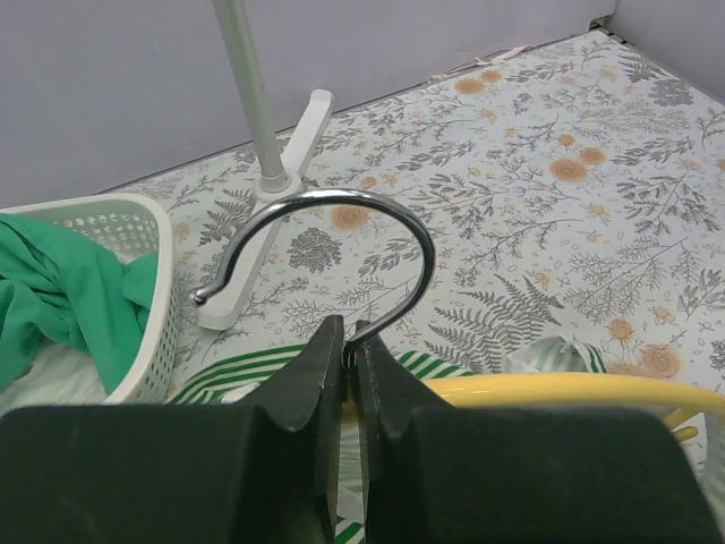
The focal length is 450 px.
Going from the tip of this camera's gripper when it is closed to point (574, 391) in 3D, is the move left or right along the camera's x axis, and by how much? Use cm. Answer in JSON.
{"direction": "right", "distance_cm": 8.0}

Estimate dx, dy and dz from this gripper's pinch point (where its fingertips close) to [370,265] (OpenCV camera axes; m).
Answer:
(0.019, -0.029, 0.311)

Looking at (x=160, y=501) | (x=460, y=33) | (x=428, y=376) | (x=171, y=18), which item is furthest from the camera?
(x=460, y=33)

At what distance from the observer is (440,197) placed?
50.8 centimetres

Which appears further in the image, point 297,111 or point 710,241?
point 297,111

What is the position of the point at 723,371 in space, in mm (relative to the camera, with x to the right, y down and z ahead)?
(309, 79, 367)

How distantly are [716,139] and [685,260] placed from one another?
0.668 feet

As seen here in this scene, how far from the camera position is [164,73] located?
517mm

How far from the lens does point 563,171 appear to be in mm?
516

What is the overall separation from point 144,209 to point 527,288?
372 millimetres

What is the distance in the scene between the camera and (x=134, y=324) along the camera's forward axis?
0.372 m

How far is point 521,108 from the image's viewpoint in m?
0.589

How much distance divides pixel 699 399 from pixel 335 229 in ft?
1.209

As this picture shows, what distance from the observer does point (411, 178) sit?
20.83 inches

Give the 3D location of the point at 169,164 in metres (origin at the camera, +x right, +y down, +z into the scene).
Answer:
(-0.249, -0.150, 0.598)

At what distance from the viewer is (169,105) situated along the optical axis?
547 millimetres

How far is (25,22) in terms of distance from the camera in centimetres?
43.3

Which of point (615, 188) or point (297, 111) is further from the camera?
point (297, 111)

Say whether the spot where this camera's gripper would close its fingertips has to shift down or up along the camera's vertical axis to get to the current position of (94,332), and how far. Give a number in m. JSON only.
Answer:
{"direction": "down", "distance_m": 0.028}

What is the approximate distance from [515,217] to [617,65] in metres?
0.346

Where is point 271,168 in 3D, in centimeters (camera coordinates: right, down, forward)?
(-8.8, -11.5, 47.5)

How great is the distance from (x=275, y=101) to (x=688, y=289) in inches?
20.56

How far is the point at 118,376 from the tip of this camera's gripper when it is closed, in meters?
0.285

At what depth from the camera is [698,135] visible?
533 mm

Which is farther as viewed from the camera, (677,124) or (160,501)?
(677,124)

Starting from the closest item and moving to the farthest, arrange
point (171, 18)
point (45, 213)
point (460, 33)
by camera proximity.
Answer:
point (45, 213) → point (171, 18) → point (460, 33)

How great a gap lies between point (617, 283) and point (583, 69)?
14.72 inches
